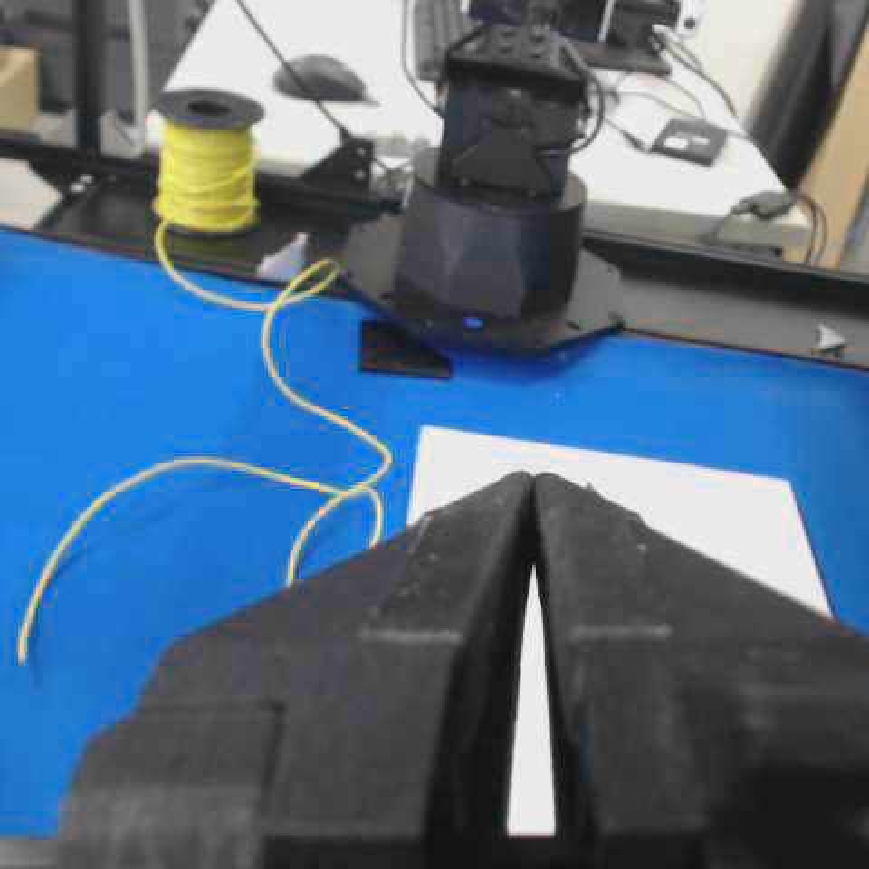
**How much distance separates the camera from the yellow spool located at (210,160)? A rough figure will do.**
82 cm

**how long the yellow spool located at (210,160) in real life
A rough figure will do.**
10 cm

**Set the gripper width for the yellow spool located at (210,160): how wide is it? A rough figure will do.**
7 cm

